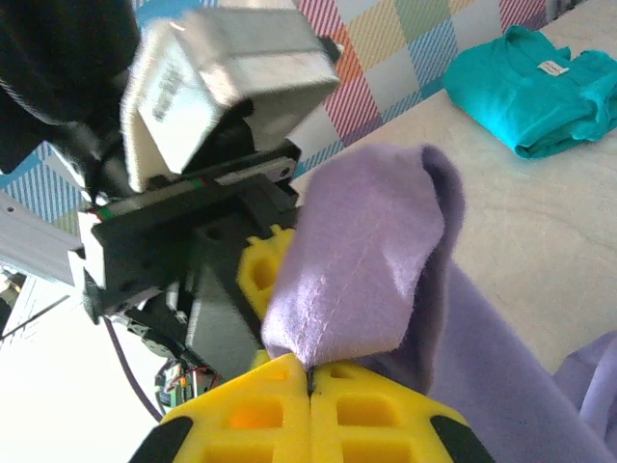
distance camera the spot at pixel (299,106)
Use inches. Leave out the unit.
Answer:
4.4
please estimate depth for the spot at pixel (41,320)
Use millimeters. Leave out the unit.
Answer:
800
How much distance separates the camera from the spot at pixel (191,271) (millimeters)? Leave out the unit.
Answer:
144
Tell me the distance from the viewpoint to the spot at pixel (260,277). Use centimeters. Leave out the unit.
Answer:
13.1
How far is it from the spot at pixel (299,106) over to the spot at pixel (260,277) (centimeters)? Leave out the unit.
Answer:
5.8
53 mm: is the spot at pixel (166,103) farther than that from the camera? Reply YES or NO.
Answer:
YES
